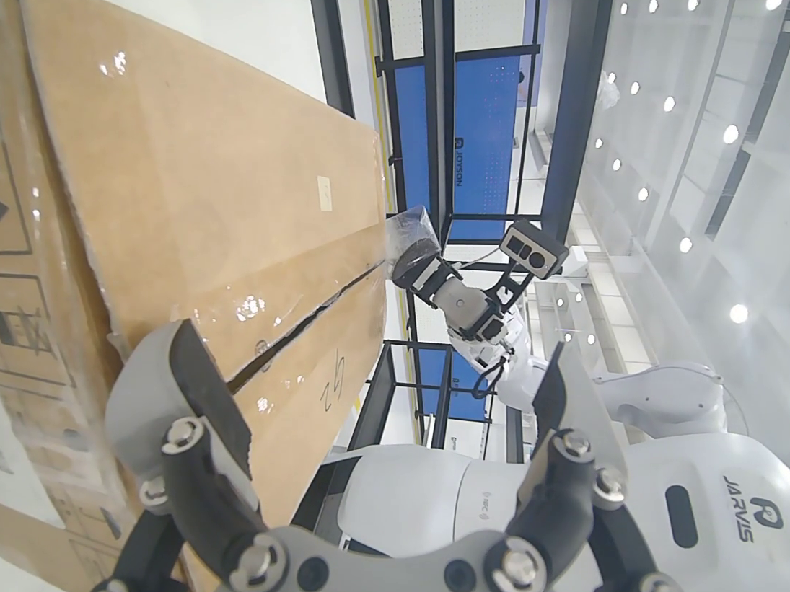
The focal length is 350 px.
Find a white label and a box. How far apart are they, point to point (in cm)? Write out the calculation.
White label: at (322, 182), depth ≈ 21.5 cm
Box: at (130, 179), depth ≈ 8.9 cm
Gap across the image ≈ 6.0 cm
Depth gap = 21.5 - 8.9 = 12.6 cm
Distance = √(gap across the image² + depth gap²) = √(6.0² + 12.6²) = 14.0 cm
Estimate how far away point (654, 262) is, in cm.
495.6
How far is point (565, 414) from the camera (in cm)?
9.2
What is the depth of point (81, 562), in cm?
13.0
